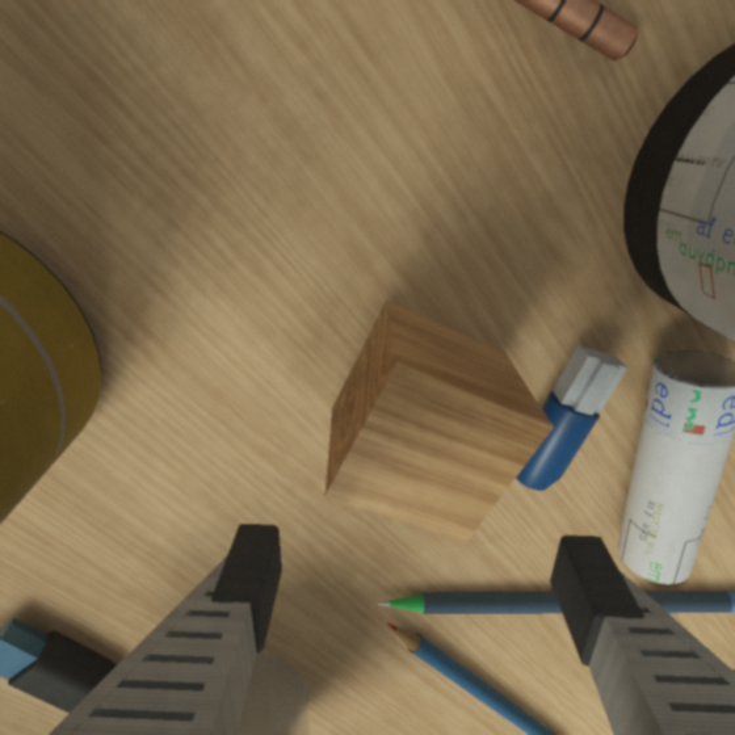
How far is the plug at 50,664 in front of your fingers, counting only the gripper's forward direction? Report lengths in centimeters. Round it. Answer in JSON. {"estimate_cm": 3}
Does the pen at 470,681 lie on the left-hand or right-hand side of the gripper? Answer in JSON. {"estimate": "right"}
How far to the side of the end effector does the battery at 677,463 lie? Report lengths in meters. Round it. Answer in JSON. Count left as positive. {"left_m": -0.07}
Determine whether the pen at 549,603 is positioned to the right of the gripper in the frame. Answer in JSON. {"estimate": true}
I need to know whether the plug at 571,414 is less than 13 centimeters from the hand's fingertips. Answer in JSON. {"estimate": true}
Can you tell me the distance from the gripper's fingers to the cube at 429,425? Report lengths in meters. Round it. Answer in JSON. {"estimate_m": 0.03}
